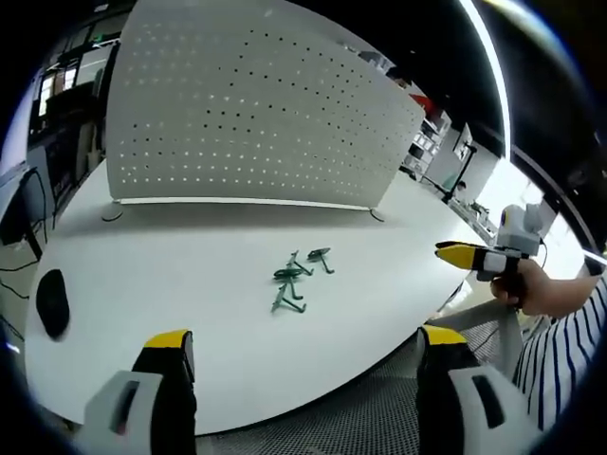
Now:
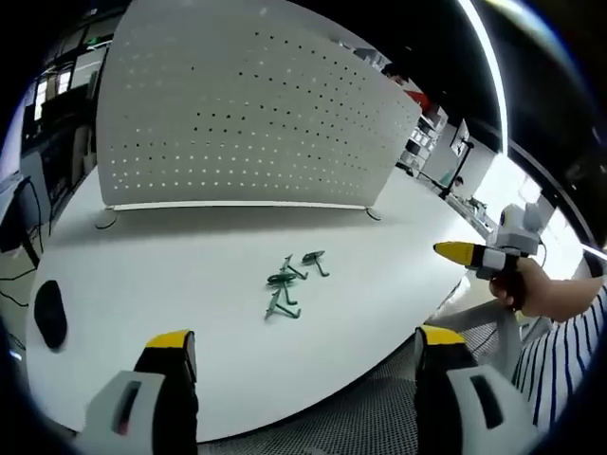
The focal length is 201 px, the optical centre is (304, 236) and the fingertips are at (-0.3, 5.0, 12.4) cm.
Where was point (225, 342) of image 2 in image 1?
[229, 336]
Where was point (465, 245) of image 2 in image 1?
[466, 249]
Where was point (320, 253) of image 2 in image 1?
[325, 250]
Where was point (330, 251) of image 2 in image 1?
[335, 249]
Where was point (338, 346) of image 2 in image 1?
[342, 342]
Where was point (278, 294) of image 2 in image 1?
[284, 288]
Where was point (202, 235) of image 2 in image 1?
[210, 231]
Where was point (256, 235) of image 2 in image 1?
[262, 232]
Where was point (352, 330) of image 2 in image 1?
[356, 326]
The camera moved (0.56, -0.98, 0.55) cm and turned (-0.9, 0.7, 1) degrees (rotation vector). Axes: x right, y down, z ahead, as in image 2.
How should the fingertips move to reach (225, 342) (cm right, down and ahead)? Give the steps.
In image 1: (229, 336)
Lens distortion: too large to triangulate
Estimated depth ≈ 19.2 cm
Right of the camera ≈ -9.0 cm
Down from the camera ≈ 12.1 cm
Offset = (right, down, depth) − fingertips = (-9.0, 12.1, 19.2) − (-0.3, 5.0, 12.4) = (-8.7, 7.1, 6.8) cm
If I closed now, would that point be between the fingertips? no
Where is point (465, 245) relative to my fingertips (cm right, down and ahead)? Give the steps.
In image 1: (466, 249)
Lens distortion: too large to triangulate
Estimated depth ≈ 18.7 cm
Right of the camera ≈ 19.5 cm
Down from the camera ≈ 1.2 cm
Offset = (right, down, depth) − fingertips = (19.5, 1.2, 18.7) − (-0.3, 5.0, 12.4) = (19.8, -3.8, 6.3) cm
If I closed now, would that point be between the fingertips? no
